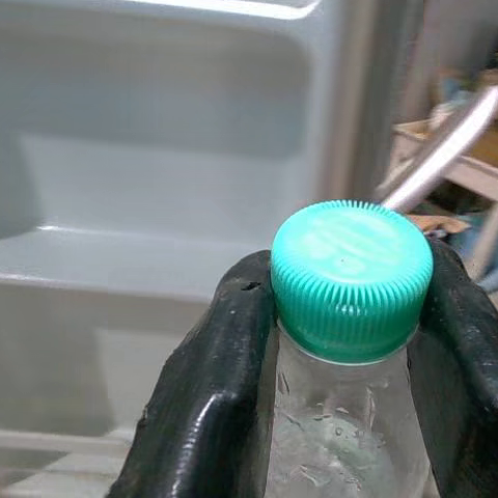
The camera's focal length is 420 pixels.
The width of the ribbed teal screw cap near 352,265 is 29 millimeters.
